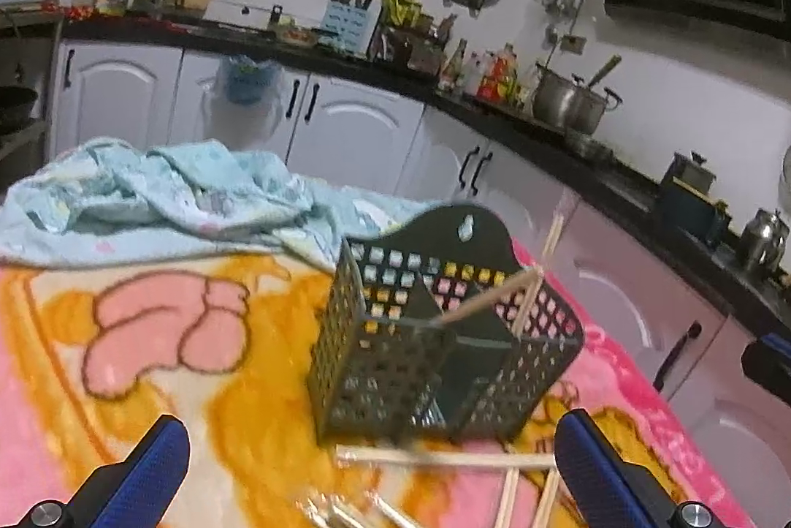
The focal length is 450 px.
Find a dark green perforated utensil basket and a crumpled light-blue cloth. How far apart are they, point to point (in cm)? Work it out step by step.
Dark green perforated utensil basket: at (440, 346), depth: about 27.4 cm
Crumpled light-blue cloth: at (162, 200), depth: about 45.3 cm
Gap across the image: about 30.3 cm
Depth gap = 45.3 - 27.4 = 17.9 cm
Distance = sqrt(gap across the image^2 + depth gap^2) = sqrt(30.3^2 + 17.9^2) = 35.2 cm
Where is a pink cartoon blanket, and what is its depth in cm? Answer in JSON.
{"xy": [74, 390], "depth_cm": 26.0}
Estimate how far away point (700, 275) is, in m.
0.521
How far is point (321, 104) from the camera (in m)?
1.364
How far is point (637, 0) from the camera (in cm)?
105.2
